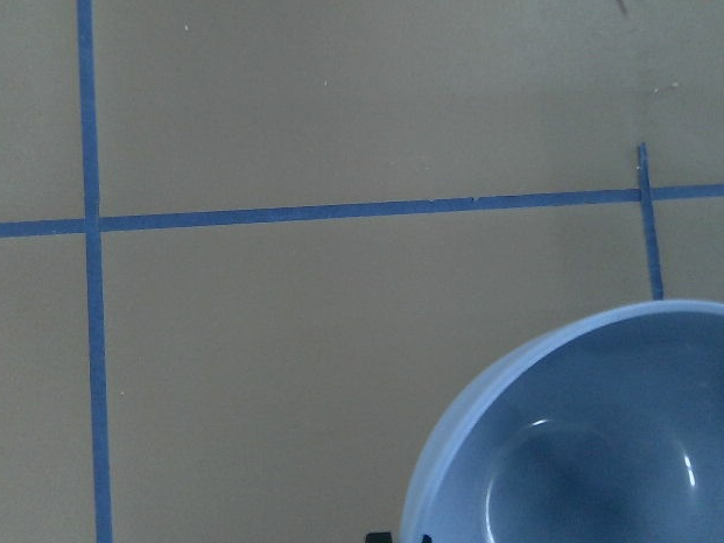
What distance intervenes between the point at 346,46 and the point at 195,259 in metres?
0.192

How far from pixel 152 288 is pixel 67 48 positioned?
181 millimetres

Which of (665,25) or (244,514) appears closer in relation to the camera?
(244,514)

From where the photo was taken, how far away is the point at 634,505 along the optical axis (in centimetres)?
19.2

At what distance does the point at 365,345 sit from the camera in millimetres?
385

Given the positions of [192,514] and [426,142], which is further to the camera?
[426,142]

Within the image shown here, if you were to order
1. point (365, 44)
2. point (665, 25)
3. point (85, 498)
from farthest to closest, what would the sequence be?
point (665, 25) > point (365, 44) > point (85, 498)

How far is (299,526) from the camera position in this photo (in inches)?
14.52

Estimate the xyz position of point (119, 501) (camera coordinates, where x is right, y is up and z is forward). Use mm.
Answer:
(-161, -153, 357)

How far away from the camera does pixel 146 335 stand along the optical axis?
14.54 inches

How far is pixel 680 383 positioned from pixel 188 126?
338mm

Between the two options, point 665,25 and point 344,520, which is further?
point 665,25

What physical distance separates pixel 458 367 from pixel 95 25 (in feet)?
1.173

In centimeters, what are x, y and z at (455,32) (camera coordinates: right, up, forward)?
(7.1, 18.2, 41.2)

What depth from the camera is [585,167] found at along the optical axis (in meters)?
0.414

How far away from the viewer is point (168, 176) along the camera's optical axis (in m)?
0.381

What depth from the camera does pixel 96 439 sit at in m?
0.359

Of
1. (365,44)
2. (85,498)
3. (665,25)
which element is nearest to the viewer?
(85,498)

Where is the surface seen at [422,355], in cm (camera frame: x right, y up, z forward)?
(4.3, -6.1, 38.8)

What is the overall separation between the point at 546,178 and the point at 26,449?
1.347ft

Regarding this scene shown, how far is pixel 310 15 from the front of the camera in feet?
1.316

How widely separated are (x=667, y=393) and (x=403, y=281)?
8.62 inches

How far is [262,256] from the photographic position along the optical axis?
383 mm
